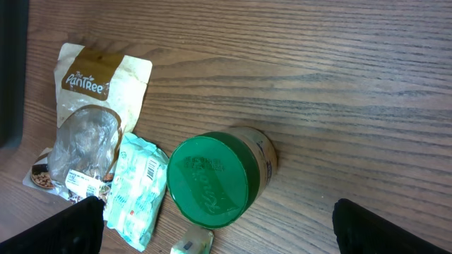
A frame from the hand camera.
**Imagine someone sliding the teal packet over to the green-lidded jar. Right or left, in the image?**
Right.

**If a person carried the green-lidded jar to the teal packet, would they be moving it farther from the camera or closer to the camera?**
Farther.

